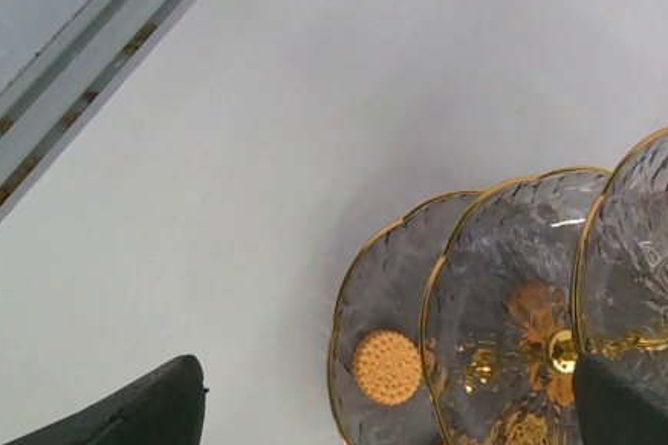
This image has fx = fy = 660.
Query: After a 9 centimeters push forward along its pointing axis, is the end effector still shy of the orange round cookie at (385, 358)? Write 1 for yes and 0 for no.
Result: 1
